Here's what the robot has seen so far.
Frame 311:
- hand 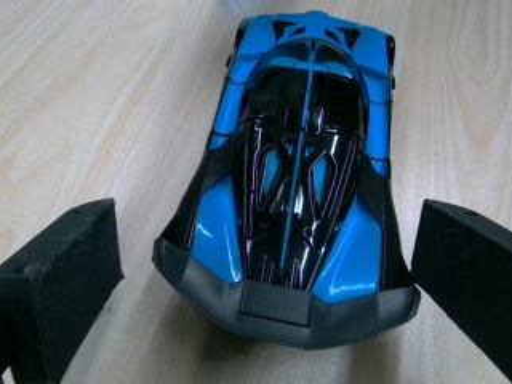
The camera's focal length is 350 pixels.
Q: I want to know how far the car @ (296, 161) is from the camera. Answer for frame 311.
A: about 9.1 cm
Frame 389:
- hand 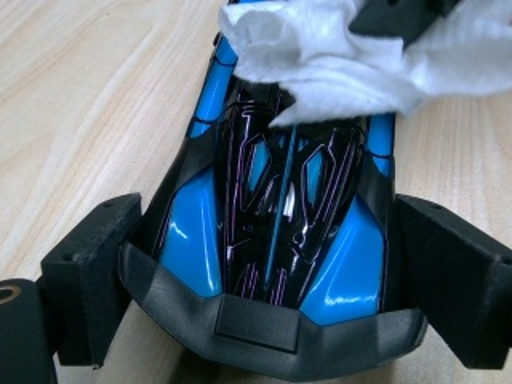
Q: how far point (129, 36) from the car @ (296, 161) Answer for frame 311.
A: about 14.2 cm
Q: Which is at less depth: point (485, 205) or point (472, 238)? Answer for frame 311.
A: point (472, 238)
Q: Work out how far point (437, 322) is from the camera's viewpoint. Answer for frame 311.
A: about 11.5 cm
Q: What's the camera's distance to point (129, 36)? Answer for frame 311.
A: about 18.2 cm
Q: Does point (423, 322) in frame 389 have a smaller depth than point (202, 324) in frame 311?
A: yes
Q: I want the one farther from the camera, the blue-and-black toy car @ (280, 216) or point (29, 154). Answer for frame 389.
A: point (29, 154)
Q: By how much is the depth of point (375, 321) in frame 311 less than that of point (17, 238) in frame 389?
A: 2.9 cm
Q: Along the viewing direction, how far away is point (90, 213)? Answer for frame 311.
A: about 7.9 cm
